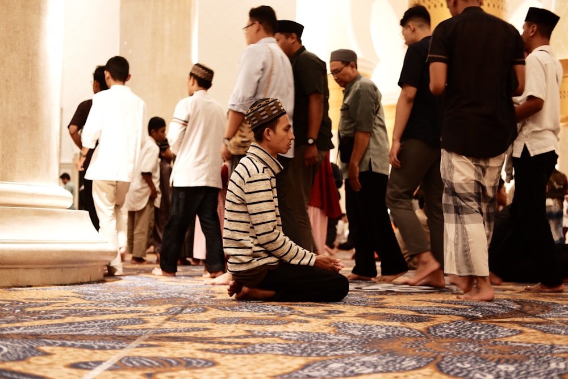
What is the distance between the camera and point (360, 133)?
4.84 m

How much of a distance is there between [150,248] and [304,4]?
5.70m

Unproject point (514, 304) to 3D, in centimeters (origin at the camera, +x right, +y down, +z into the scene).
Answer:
(106, 53, 330)

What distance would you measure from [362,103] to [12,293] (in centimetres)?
258

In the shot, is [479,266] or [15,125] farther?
[15,125]

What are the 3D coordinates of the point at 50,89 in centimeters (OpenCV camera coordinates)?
(-141, -60, 432)

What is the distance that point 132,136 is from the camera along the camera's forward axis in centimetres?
526

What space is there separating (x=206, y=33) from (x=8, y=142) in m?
11.2

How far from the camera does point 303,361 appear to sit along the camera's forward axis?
5.74ft

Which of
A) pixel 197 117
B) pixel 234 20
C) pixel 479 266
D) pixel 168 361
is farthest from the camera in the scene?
pixel 234 20

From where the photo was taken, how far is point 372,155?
4.87 meters

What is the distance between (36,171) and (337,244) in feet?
28.9

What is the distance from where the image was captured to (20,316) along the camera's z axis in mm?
2561

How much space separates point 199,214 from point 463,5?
2.40 meters

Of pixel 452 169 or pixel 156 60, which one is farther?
pixel 156 60

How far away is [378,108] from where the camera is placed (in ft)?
16.6

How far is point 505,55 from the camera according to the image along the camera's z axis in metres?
3.54

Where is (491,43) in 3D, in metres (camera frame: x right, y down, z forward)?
(1.02, -0.72, 3.50)

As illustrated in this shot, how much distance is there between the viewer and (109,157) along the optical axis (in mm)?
5102

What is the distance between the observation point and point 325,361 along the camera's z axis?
175cm

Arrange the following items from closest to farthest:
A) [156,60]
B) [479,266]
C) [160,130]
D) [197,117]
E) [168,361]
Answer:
[168,361] → [479,266] → [197,117] → [160,130] → [156,60]

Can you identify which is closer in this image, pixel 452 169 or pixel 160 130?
pixel 452 169

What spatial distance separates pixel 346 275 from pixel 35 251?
94.6 inches
